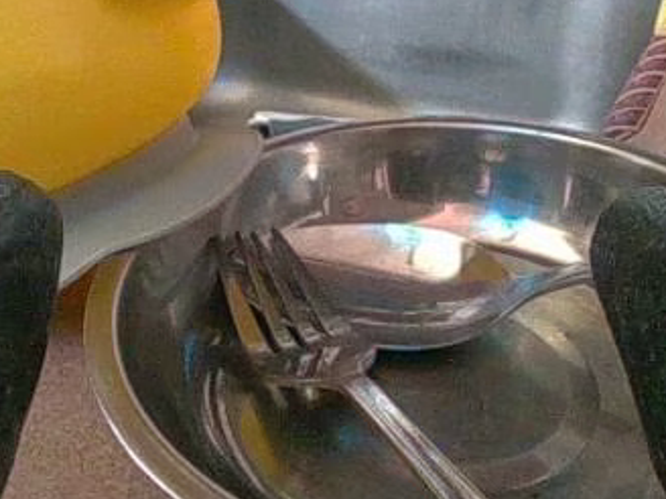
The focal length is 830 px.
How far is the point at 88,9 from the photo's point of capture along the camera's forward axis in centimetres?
15.8

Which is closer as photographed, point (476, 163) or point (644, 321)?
point (644, 321)

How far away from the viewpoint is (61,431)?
0.574ft

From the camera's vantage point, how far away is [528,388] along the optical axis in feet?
0.610

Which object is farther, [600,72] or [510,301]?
[600,72]

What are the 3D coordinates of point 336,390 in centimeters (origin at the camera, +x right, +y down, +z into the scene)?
(0.0, 2.9, 17.5)

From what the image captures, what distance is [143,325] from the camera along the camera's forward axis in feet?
0.543

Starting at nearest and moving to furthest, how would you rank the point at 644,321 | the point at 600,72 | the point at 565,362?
1. the point at 644,321
2. the point at 565,362
3. the point at 600,72

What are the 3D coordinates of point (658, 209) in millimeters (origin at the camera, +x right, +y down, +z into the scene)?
(36, -5, 93)

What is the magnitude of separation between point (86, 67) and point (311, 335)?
7.6 centimetres

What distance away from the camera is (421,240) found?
0.666ft

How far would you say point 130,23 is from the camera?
16.3cm

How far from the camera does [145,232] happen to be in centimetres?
18.0

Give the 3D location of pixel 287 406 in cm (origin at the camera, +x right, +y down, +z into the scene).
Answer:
(-1.0, 3.2, 17.3)

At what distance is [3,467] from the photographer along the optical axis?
0.079 metres

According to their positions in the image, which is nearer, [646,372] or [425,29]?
[646,372]

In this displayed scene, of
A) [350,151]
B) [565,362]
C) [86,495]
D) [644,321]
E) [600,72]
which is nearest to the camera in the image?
[644,321]

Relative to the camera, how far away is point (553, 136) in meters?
0.219

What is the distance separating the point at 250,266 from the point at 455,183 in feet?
0.206

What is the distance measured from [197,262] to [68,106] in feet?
0.158

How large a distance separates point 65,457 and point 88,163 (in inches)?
2.43

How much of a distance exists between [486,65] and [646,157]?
359 millimetres
